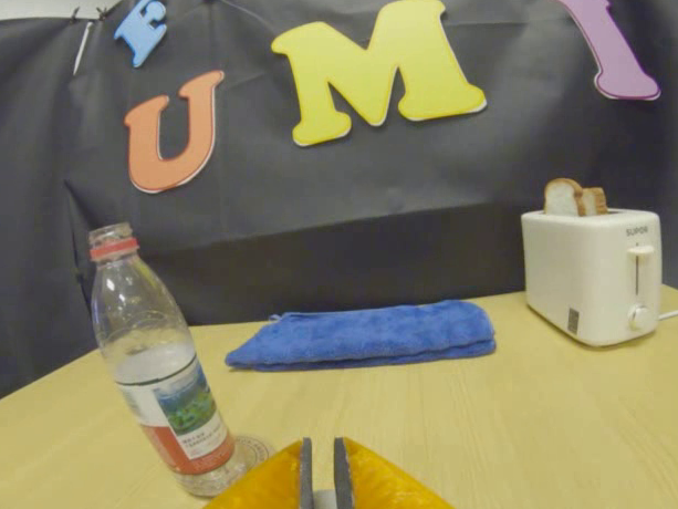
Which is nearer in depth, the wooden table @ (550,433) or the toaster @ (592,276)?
The wooden table.
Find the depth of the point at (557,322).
Approximately 17.0 inches.
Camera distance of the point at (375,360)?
Approximately 17.1 inches.
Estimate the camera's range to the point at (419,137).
Approximately 25.4 inches.
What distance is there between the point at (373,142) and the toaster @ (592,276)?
Approximately 18.7 inches.
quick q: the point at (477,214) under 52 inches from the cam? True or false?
True.
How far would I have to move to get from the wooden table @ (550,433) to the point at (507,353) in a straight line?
Approximately 6.8 inches.
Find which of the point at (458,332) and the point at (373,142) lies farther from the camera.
The point at (373,142).
